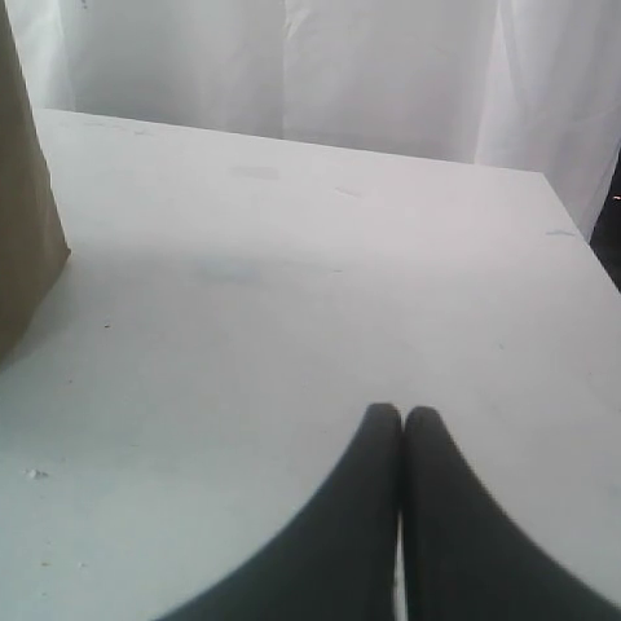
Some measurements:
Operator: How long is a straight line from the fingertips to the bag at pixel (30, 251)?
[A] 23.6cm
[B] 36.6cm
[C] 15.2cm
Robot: [B]
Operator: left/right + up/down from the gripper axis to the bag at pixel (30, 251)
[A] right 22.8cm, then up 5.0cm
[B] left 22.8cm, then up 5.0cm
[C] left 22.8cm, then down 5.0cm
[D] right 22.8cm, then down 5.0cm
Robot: [C]
